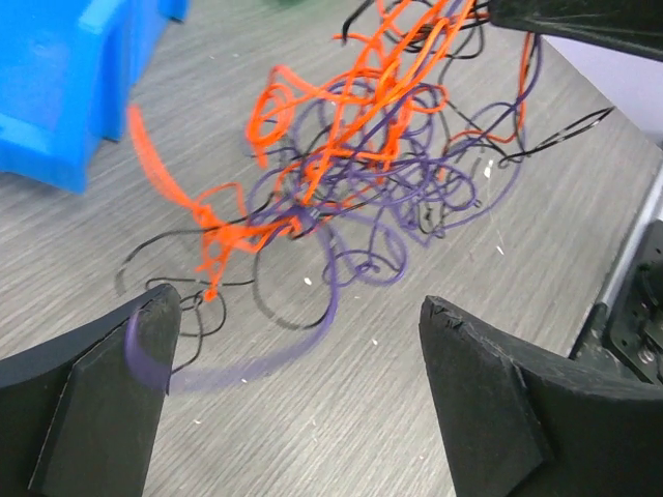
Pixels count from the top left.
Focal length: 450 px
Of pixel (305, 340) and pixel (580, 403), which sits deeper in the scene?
pixel (305, 340)
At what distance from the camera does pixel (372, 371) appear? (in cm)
approximately 30.0 centimeters
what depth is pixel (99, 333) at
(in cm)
approximately 9.8 centimeters
